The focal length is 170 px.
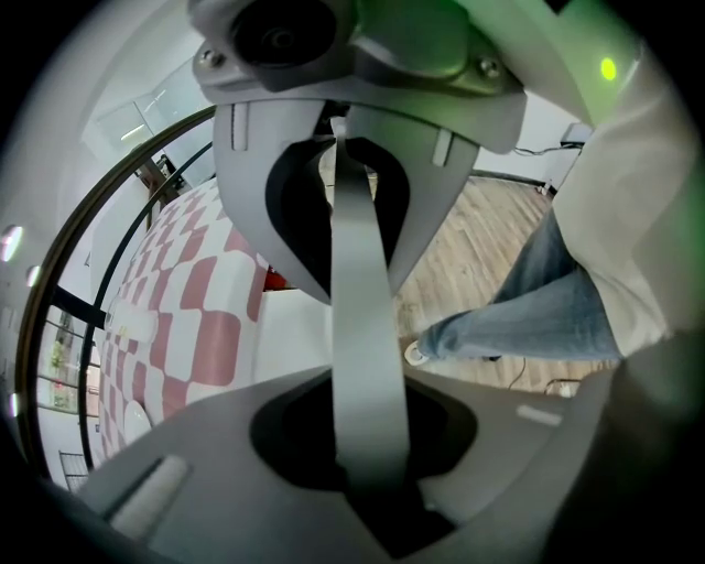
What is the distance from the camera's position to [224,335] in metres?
0.16

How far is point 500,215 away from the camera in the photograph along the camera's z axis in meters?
1.11

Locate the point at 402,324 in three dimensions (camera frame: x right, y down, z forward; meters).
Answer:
(0.241, 0.224, 0.830)

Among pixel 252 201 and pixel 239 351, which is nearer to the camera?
pixel 252 201

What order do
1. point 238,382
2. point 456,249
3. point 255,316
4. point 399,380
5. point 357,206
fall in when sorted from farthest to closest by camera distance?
1. point 456,249
2. point 255,316
3. point 238,382
4. point 357,206
5. point 399,380

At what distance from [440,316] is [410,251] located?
2.898 feet

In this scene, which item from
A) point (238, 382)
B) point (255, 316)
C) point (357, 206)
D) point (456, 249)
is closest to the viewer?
point (357, 206)

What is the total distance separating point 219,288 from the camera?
0.18m

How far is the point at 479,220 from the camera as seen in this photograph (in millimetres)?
1097

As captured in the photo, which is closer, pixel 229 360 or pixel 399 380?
pixel 399 380

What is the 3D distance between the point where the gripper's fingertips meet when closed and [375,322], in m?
0.06

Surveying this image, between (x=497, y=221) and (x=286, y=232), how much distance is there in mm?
1638

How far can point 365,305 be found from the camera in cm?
6.1

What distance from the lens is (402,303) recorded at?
880mm

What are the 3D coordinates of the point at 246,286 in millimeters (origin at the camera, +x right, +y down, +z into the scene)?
(-147, 7, 198)

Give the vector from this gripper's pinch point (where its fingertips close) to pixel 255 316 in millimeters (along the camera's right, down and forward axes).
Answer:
(-144, -6, 90)

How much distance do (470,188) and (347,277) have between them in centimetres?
187.6

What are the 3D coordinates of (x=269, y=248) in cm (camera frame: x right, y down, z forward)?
(-3.9, -1.5, 6.9)

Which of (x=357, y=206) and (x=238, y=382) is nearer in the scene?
(x=357, y=206)

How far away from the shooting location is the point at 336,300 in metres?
0.06

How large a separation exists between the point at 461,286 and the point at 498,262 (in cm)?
38.6

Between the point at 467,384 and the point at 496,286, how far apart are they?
1134 mm

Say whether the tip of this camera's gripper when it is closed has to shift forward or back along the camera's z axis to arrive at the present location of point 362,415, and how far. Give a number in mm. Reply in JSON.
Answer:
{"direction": "back", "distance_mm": 67}

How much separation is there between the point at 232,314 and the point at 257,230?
16.9cm

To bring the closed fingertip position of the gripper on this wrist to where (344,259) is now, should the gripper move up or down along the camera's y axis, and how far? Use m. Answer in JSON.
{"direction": "up", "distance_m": 0.062}

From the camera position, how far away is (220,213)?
26.1 centimetres

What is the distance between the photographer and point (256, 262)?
22.0 centimetres
